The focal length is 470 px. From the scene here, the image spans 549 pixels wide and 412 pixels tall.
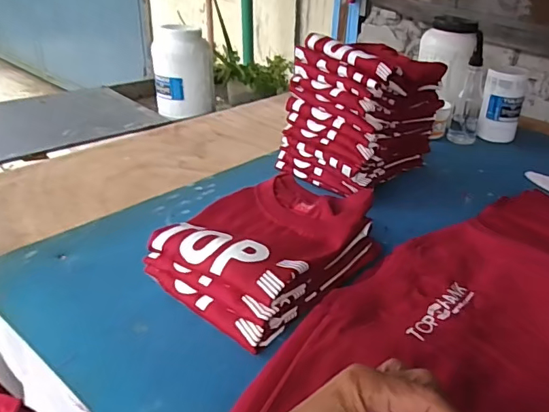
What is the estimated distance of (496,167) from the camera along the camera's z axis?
3.080 ft

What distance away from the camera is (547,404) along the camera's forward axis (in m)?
0.426

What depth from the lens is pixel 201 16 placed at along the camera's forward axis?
99.78 inches

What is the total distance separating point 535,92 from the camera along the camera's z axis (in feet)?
4.422

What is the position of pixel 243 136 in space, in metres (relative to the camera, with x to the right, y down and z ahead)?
(-0.065, -0.158, 1.077)

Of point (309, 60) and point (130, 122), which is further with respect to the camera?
point (130, 122)

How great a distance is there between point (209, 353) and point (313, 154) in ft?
1.385

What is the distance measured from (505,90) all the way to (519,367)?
75.7cm

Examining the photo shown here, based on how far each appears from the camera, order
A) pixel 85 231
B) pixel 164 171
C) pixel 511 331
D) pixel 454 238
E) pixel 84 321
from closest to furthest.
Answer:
pixel 511 331
pixel 84 321
pixel 454 238
pixel 85 231
pixel 164 171

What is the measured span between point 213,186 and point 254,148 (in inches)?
7.79

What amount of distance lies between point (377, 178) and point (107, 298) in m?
0.458

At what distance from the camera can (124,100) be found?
1365mm

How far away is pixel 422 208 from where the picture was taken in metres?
0.802

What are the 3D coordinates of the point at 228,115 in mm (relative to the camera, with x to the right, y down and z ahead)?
(-107, -228, 1200)

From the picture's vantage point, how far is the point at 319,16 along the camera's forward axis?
1995 millimetres

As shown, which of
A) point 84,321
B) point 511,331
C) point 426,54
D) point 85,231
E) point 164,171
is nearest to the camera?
point 511,331

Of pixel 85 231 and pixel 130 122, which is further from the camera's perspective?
pixel 130 122

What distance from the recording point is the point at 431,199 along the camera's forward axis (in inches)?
32.55

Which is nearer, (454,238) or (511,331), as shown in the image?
(511,331)

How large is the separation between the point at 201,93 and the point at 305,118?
581 millimetres

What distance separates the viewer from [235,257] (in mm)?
536

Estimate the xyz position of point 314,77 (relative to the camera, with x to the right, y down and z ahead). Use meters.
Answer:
(0.072, -0.225, 0.805)

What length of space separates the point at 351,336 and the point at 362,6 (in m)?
1.533
